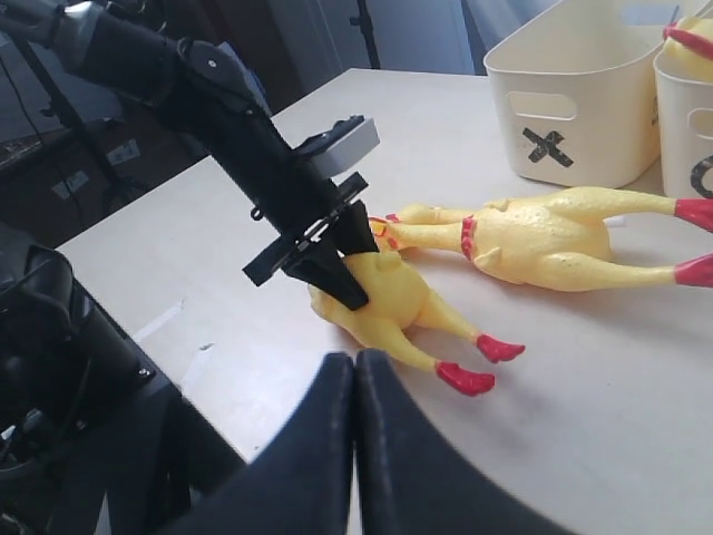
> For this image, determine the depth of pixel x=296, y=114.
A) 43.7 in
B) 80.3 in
A)
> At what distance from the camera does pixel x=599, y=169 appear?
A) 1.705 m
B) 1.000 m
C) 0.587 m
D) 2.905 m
C)
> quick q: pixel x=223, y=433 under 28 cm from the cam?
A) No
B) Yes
A)
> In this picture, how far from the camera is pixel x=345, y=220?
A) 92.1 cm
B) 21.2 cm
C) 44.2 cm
C)
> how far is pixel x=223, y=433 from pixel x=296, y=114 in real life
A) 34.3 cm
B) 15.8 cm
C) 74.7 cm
C)
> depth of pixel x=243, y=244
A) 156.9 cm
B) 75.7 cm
B)
